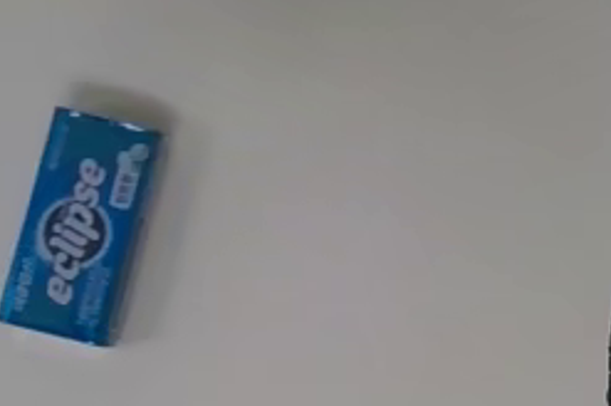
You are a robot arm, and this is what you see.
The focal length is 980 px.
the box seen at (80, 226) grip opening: 3.9 cm
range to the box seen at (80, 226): 33.2 cm
